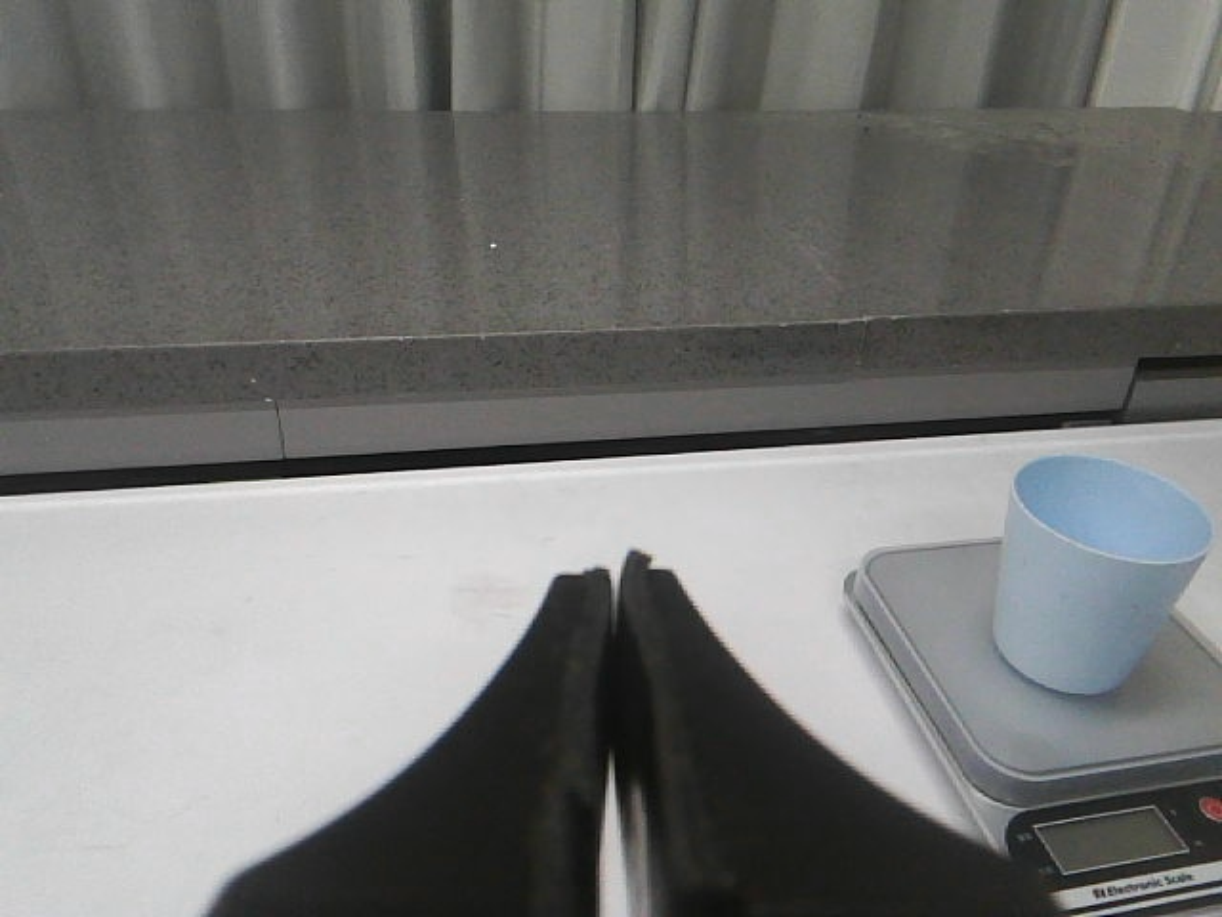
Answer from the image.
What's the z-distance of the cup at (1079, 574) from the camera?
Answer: 36.8 centimeters.
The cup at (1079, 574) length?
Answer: 10.0 centimeters.
